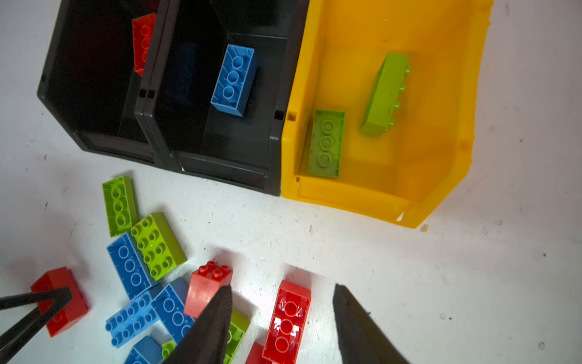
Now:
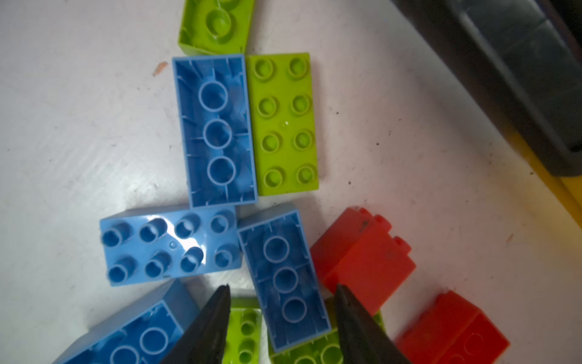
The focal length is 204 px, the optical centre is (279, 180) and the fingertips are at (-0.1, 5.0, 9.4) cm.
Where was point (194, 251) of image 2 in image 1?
[138, 318]
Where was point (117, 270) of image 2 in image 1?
[114, 339]
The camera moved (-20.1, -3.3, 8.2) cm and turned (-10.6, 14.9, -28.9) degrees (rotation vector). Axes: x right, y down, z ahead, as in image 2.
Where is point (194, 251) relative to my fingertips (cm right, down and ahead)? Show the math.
In image 1: (138, 318)
Lens distortion: small
Without the rotation = (138, 318) rotated by (10.6, -14.9, 28.9) degrees = (2, 188)
Parallax in x = 2 − 194 = -192 px
Pixels from centre = 2 − 279 = -277 px
Depth = (focal length × move right − pixels from centre × move ahead) ÷ parallax = (204 × (-20.1) − (-277) × 8.2) ÷ (-192) = (-4100.4 − (-2271.4)) ÷ (-192) = -1829 ÷ (-192) = 9.5 cm
Right of the camera ≈ -4.0 cm
Down from the camera ≈ 3.1 cm
Offset = (right, down, depth) − fingertips = (-4.0, 3.1, 9.5) − (-0.1, 5.0, 9.4) = (-3.9, -1.9, 0.1) cm
Between the fingers? maybe
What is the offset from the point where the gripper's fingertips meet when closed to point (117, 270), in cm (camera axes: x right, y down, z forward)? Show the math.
In image 1: (114, 339)
Lens distortion: small
Without the rotation = (114, 339) rotated by (10.6, -14.9, 28.9) degrees = (-44, 197)
Parallax in x = -44 − 117 = -161 px
Pixels from centre = -44 − 279 = -323 px
Depth = (focal length × move right − pixels from centre × move ahead) ÷ parallax = (204 × (-20.1) − (-323) × 8.2) ÷ (-161) = (-4100.4 − (-2648.6)) ÷ (-161) = -1451.8 ÷ (-161) = 9.0 cm
Right of the camera ≈ -7.1 cm
Down from the camera ≈ 3.7 cm
Offset = (right, down, depth) − fingertips = (-7.1, 3.7, 9.0) − (-0.1, 5.0, 9.4) = (-7.0, -1.3, -0.4) cm
Between the fingers? no
